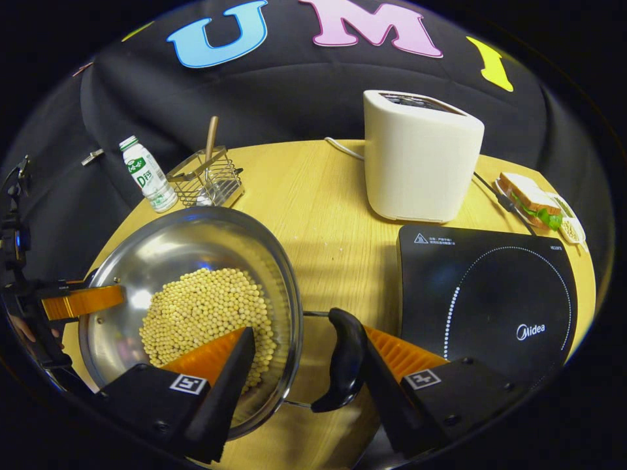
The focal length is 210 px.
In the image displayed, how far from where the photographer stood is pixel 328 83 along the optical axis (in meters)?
0.45

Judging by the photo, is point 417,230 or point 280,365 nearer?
point 280,365

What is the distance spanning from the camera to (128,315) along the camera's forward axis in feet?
0.54

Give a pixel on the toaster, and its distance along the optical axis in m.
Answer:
(421, 156), 0.183 m

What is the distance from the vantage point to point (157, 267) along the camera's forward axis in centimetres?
20.9

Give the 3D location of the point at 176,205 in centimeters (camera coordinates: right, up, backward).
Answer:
(-28.4, 7.2, -37.0)

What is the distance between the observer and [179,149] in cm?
58.0

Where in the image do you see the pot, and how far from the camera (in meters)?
(194, 245), 0.220 meters

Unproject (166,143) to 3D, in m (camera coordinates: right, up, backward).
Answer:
(-0.507, 0.373, -0.543)

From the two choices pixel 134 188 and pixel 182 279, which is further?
pixel 134 188

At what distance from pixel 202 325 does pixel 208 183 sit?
0.24 m

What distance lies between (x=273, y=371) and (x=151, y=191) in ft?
1.34

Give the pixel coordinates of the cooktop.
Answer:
[488, 293]

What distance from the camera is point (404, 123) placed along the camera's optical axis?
0.16m

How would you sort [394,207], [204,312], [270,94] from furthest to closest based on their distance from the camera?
[270,94]
[394,207]
[204,312]

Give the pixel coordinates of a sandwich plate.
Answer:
(537, 205)

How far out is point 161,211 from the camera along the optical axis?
0.35 metres

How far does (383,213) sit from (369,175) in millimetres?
62

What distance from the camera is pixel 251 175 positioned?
405 mm

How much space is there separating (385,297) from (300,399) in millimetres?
139

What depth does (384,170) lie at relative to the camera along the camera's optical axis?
0.716 ft
